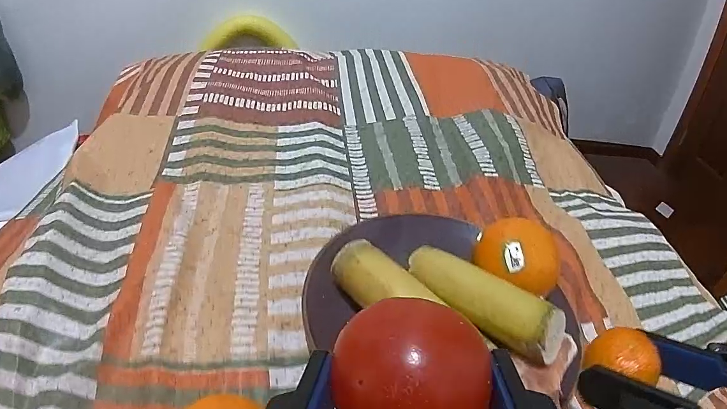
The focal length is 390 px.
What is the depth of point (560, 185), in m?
0.443
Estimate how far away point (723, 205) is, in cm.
151.6
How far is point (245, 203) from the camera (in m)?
0.321
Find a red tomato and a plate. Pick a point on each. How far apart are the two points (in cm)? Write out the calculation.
Red tomato: at (409, 377), depth ≈ 9.4 cm
Plate: at (398, 236), depth ≈ 30.4 cm
Offset in the image plane ≈ 4.8 cm
Depth offset = 30.4 - 9.4 = 21.0 cm
Total distance = sqrt(offset in the image plane^2 + depth offset^2) = sqrt(4.8^2 + 21.0^2) = 21.5 cm
